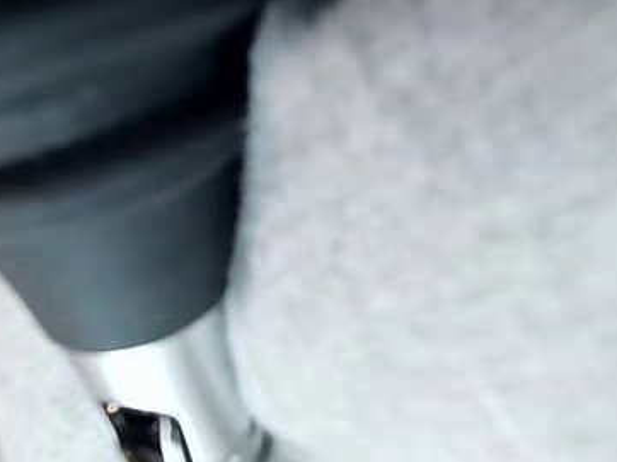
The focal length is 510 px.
Need depth of the spot at pixel (404, 377) from the camera.
=> about 66 mm
i need the depth for the spot at pixel (190, 86)
=> about 69 mm
How far from the camera would you say the spot at pixel (333, 265) is?
=> about 71 mm
From where the camera sits, does the spot at pixel (58, 299) lie nearer than the spot at pixel (490, 283)?
=> no
Need depth of the spot at pixel (479, 69) from the camera.
=> about 54 mm
Tell me the distance from the viewpoint to the spot at pixel (31, 176).
=> about 66 mm
distance the spot at pixel (490, 283) and the spot at pixel (31, 176)
=> about 59 mm
